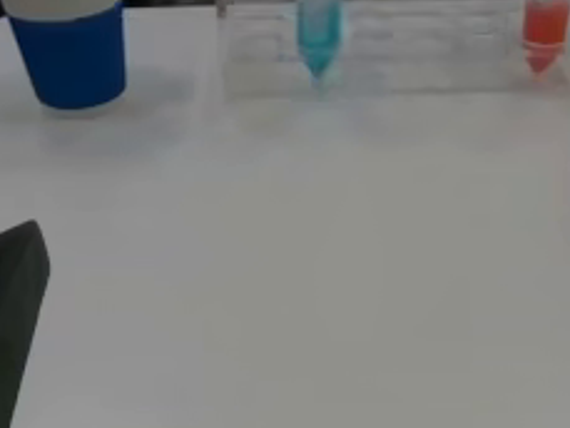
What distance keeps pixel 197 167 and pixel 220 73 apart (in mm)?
120

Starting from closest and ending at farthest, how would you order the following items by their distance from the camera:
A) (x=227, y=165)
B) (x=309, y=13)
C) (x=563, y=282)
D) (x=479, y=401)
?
(x=479, y=401), (x=563, y=282), (x=227, y=165), (x=309, y=13)

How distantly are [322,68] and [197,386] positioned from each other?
27.0 cm

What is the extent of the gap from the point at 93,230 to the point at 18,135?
0.391ft

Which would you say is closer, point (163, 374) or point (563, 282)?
point (163, 374)

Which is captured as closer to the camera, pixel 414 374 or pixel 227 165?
pixel 414 374

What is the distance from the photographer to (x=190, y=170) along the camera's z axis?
18.54 inches

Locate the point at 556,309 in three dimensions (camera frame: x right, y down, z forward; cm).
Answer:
(12.5, 4.4, 36.6)

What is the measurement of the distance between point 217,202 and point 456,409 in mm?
184

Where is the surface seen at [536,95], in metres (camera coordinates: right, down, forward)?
(0.166, -0.077, 0.534)

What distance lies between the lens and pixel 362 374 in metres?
0.336

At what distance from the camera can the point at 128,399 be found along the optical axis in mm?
330

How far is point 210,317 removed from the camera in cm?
36.9

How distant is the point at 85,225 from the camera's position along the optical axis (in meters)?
0.432

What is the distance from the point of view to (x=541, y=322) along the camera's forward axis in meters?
0.358

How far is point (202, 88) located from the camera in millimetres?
554

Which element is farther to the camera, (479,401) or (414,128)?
(414,128)

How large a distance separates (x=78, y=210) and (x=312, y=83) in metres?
0.192

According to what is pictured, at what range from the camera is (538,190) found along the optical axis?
0.444 metres

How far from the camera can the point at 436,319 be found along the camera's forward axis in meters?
0.362

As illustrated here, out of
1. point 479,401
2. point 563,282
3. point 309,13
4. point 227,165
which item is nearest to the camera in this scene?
point 479,401

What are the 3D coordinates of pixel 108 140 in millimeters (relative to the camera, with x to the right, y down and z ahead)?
(-108, -44, 501)

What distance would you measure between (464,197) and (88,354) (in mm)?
217
